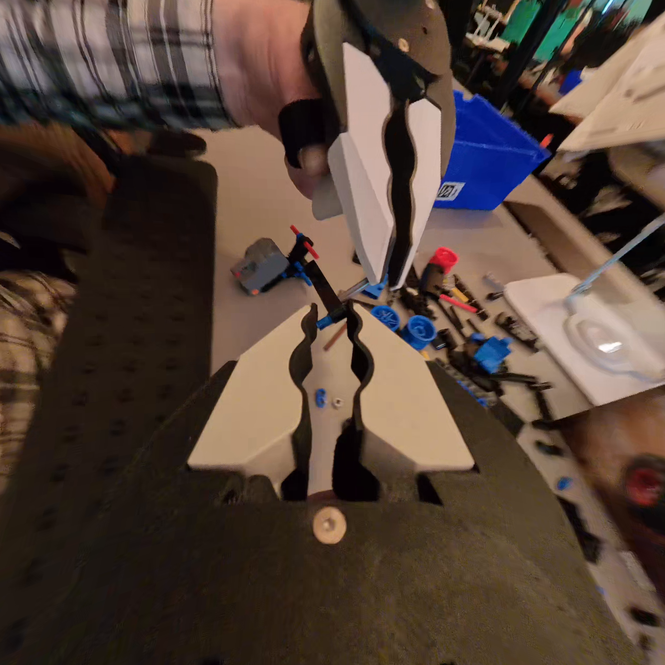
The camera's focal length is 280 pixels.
Would you say the grey motor assembly seen at <265, 267> or the blue pin seen at <324, 323> is farther from the camera? Return JSON. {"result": "grey motor assembly"}
Is the surface at <402, 68> or is the surface at <631, 360> the farther one from the camera? Return JSON. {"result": "surface at <631, 360>"}
Which one is more in the foreground, the surface at <204, 292> or the surface at <613, 9>? Return JSON. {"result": "surface at <204, 292>"}
